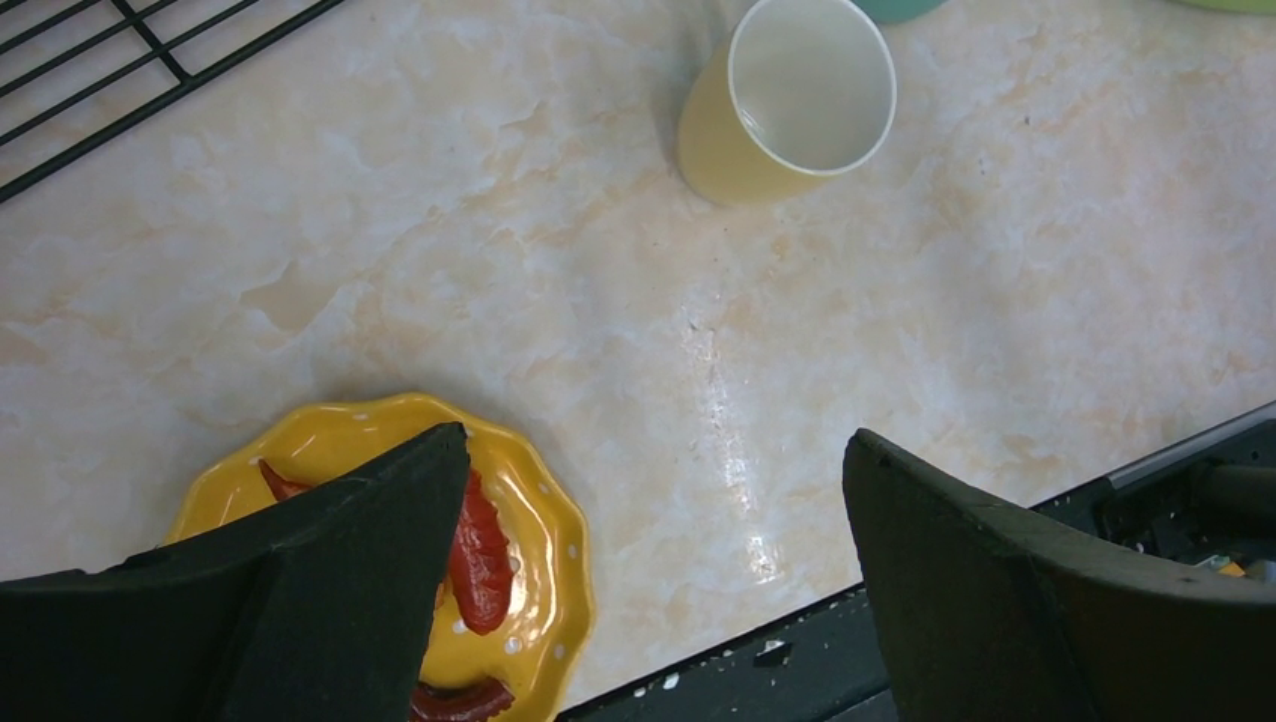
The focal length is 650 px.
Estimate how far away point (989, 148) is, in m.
0.425
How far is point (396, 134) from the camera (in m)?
0.323
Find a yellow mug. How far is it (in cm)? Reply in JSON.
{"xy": [786, 119], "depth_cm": 34.3}
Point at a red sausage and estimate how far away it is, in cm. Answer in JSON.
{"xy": [480, 572], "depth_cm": 29.7}
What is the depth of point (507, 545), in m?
0.311
